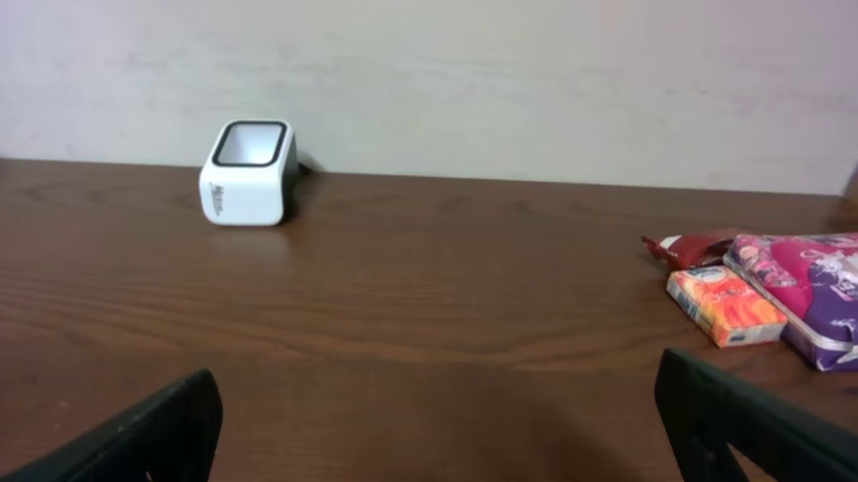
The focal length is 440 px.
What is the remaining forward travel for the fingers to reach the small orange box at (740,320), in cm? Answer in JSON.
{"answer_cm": 21.0}
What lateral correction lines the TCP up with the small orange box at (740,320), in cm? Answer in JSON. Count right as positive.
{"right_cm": 24.5}
